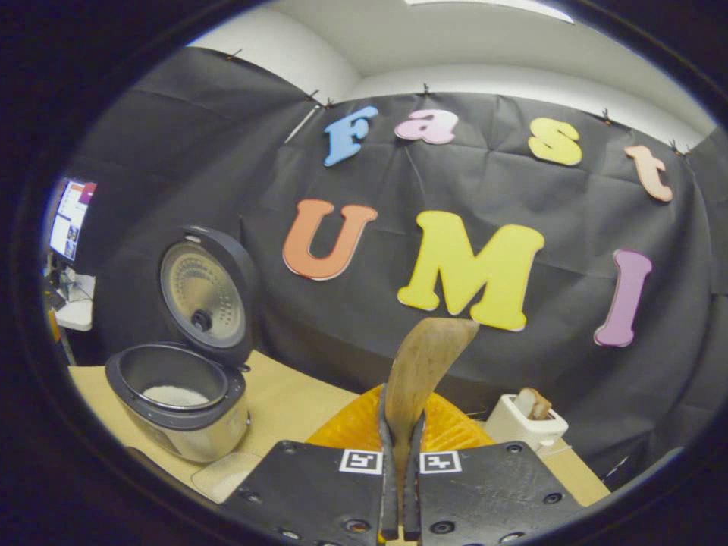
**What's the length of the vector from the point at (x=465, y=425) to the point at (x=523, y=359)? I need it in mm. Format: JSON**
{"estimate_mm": 574}

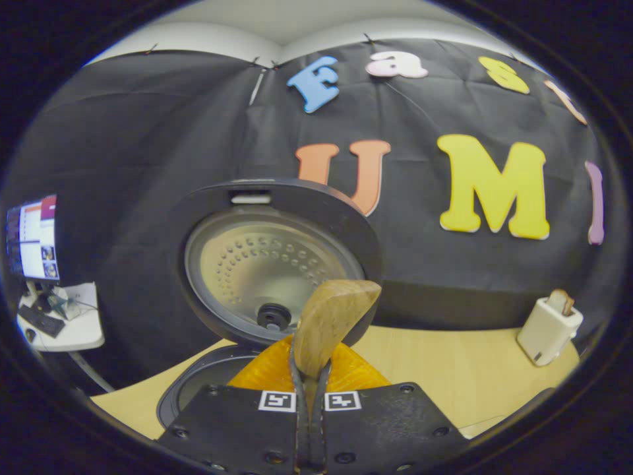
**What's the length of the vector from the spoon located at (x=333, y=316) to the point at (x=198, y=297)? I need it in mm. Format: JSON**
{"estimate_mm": 167}

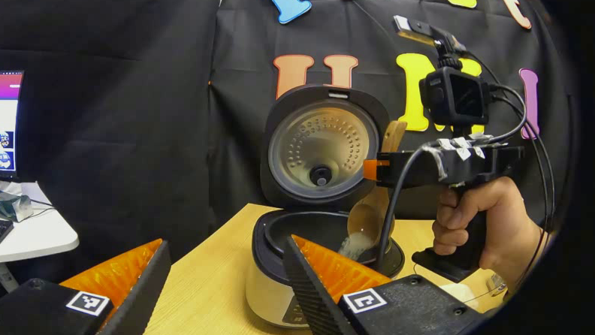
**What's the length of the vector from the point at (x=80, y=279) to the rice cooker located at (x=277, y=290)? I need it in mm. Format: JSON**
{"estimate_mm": 231}

